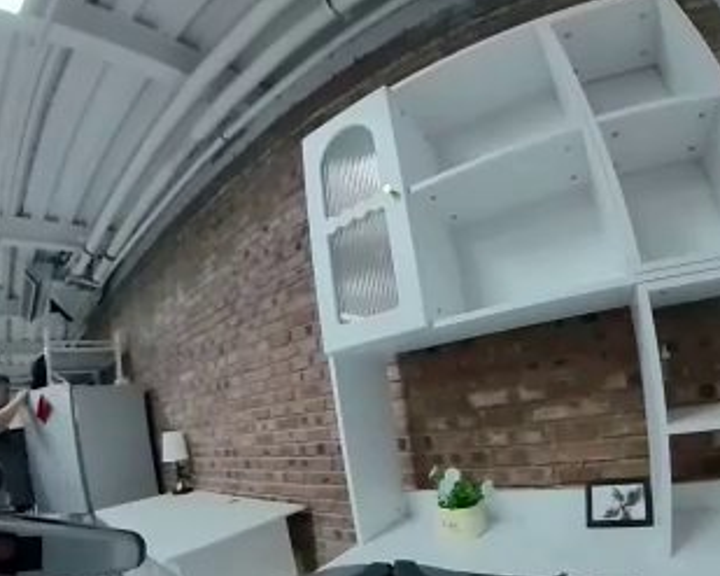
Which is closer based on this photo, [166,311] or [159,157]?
[159,157]

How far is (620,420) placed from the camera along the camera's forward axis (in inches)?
26.83

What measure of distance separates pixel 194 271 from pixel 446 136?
154.5 cm

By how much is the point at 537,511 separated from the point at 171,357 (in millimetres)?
2116

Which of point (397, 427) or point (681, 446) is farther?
point (397, 427)

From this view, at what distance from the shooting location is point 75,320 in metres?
3.184

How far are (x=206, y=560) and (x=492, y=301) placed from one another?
1.183 metres

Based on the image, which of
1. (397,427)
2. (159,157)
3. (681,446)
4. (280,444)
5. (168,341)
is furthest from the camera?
(168,341)

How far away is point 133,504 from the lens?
5.197ft

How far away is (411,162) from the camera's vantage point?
0.886 meters

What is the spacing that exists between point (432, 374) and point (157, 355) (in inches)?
76.91

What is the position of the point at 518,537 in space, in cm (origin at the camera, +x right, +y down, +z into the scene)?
(35.4, 54.3, 61.1)

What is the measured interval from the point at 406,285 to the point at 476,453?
532 millimetres

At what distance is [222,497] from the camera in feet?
5.007

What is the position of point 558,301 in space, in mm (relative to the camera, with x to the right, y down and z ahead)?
(366, 11, 613)

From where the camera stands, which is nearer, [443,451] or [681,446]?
[681,446]

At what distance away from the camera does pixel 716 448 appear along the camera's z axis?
526 mm

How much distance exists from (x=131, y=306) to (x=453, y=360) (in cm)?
258.8

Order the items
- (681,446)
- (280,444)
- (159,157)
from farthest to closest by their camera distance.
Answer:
(159,157), (280,444), (681,446)

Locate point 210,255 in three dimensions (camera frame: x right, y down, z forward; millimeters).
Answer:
(-786, -194, 1902)

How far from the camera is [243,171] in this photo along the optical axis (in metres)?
1.839

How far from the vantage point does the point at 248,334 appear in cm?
159.5

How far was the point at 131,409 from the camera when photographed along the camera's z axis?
6.805 ft
